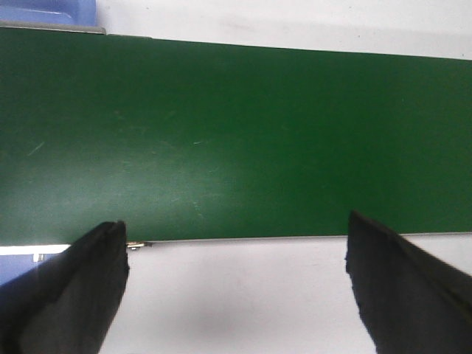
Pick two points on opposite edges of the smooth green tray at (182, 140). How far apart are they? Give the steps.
Actual size ≈ 14.4 cm
Opposite edges: (236, 46), (236, 237)
Apparent size = 237 - 46 = 191 px
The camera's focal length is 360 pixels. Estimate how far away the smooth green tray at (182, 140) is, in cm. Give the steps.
Depth = focal length · actual size / apparent size = 360 · 14.4 / 191 = 27.1 cm
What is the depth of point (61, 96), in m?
0.250
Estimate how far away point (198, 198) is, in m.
0.249
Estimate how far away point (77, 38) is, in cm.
25.9
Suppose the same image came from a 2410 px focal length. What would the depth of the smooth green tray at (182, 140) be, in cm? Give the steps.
Depth = focal length · actual size / apparent size = 2410 · 14.4 / 191 = 181.7 cm
